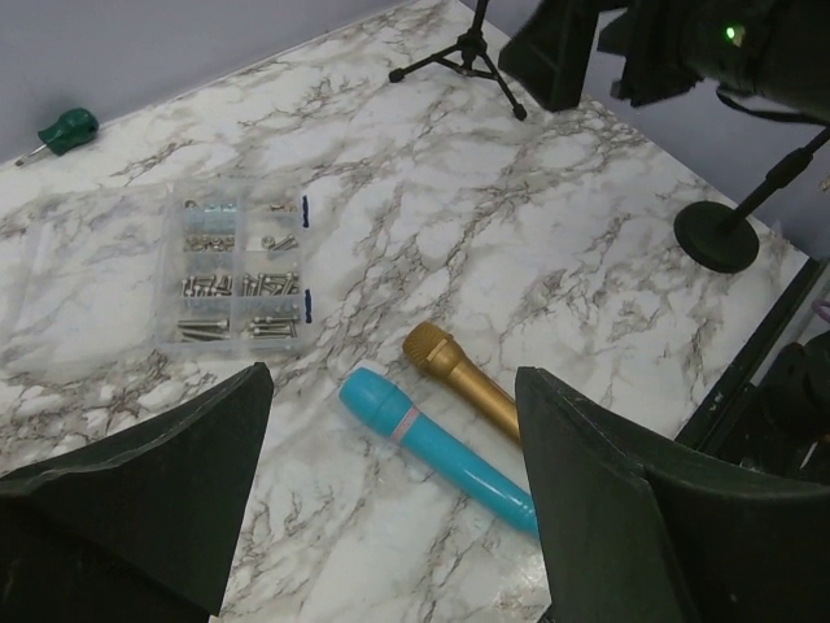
- the blue microphone located at <370, 396> lateral offset from jaws: Left: 36 mm.
- jaw tip to the gold microphone located at <431, 347> distance: 330 mm.
- depth of the blue microphone located at <370, 396>: 447 mm.
